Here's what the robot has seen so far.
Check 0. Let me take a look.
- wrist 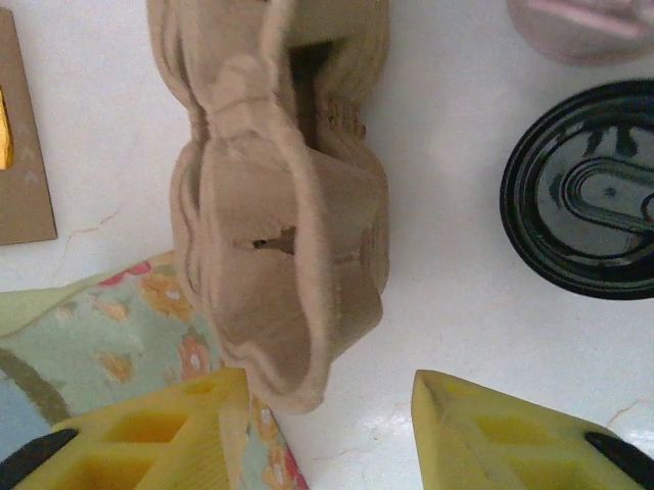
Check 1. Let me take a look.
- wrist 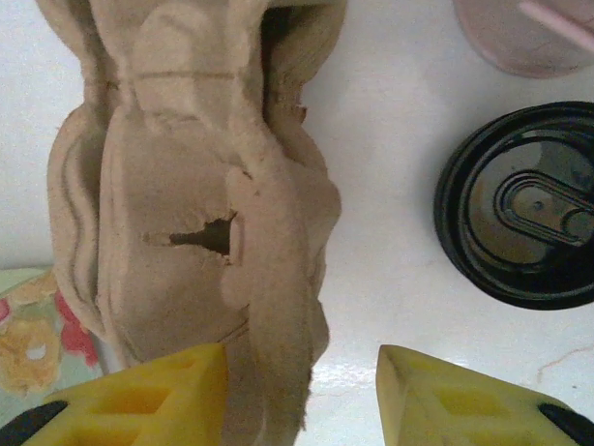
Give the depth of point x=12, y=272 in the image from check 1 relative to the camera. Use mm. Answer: around 236 mm
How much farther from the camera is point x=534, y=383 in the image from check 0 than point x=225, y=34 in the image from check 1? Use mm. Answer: 134 mm
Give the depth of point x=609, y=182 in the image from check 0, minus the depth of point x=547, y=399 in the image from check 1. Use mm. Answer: 112 mm
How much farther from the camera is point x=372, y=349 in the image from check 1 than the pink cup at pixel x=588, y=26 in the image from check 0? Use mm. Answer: 88 mm
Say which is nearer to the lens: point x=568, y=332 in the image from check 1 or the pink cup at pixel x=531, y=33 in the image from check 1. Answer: the pink cup at pixel x=531, y=33 in the image from check 1
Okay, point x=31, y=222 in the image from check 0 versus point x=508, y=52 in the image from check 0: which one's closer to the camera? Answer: point x=508, y=52 in the image from check 0
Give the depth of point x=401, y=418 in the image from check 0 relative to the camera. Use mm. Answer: around 263 mm
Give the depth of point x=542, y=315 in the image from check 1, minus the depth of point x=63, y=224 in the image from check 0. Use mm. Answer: -154 mm
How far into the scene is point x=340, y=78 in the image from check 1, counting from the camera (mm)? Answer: around 201 mm
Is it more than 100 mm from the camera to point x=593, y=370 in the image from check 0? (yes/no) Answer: yes
